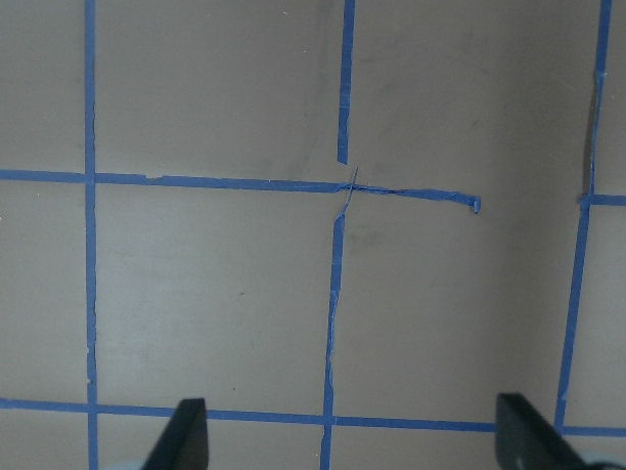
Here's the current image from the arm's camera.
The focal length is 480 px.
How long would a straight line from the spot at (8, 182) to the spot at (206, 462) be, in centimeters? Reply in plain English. I'd say 43 centimetres.
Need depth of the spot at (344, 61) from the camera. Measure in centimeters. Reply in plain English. Roughly 44 centimetres from the viewpoint.
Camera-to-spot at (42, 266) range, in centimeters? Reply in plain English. Its depth is about 47 centimetres.
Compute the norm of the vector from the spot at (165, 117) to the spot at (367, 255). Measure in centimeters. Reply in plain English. I get 24 centimetres.
